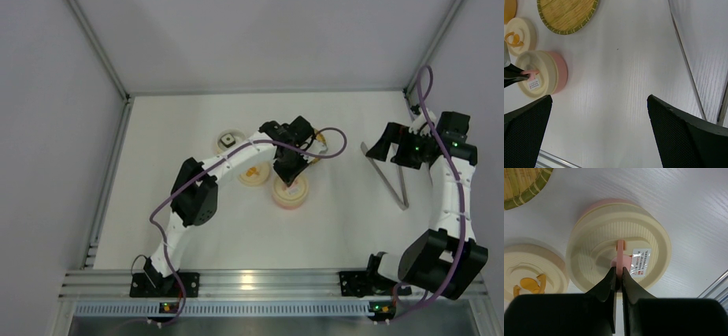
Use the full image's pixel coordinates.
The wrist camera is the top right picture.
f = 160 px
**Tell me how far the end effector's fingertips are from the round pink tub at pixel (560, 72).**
Around 9.9 inches.

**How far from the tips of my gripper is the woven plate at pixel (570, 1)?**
Around 11.9 inches.

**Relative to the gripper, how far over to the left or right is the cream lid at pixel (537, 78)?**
5.6 inches left.

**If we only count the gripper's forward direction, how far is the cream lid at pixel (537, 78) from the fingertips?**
Around 5.7 inches.

